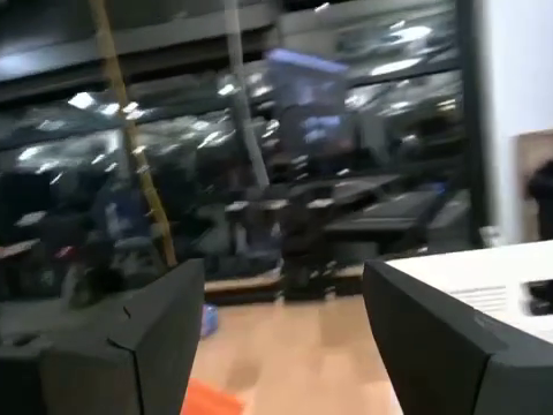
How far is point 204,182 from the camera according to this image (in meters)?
3.285

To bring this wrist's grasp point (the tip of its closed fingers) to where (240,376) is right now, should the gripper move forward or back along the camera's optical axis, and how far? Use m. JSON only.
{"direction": "forward", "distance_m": 0.474}

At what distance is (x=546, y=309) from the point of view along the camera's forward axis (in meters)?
0.290

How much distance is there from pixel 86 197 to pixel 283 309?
117.92 inches

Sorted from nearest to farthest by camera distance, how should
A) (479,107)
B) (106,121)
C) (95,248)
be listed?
(479,107) → (95,248) → (106,121)

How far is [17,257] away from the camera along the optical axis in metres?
2.231

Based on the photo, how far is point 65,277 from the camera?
3.434m

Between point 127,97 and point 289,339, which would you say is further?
point 127,97

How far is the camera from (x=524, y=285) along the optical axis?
29.1 centimetres

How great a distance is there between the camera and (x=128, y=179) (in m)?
3.244

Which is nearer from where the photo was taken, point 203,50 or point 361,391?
point 361,391

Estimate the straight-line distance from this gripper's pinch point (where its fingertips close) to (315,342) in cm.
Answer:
60.7

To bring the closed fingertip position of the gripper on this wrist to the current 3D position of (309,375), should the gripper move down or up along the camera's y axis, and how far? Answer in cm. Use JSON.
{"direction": "down", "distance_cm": 23.4}

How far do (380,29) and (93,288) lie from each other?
10.874 feet

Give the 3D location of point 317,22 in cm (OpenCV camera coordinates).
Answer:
(28.9, -133.3, 272.4)

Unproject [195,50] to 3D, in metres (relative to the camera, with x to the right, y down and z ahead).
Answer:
(-0.656, -1.263, 2.957)

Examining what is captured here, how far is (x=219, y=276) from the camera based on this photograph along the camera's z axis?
134.13 inches

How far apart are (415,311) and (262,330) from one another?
70.7 centimetres

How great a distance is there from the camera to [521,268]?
0.292 m

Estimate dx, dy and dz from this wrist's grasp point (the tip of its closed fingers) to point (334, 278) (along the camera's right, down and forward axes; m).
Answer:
(0.127, 0.139, 0.738)

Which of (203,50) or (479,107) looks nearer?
(479,107)

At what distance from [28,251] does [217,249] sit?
1.541m

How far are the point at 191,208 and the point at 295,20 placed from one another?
1.735 metres

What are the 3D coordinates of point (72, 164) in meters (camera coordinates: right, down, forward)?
(-1.847, -0.391, 3.220)

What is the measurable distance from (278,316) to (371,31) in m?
2.529

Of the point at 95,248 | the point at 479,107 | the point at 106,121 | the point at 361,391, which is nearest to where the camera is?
the point at 361,391

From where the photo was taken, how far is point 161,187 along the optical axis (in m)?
3.276
